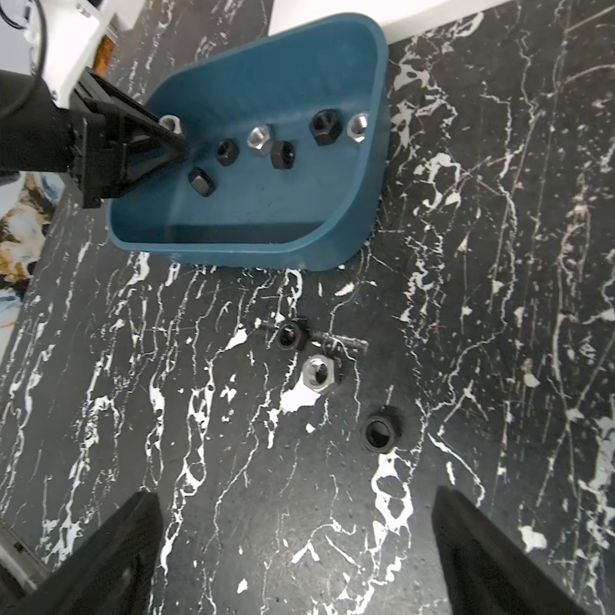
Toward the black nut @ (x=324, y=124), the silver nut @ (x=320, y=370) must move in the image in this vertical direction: up.
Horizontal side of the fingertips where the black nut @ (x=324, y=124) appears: right
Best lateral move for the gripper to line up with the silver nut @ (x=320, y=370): right.
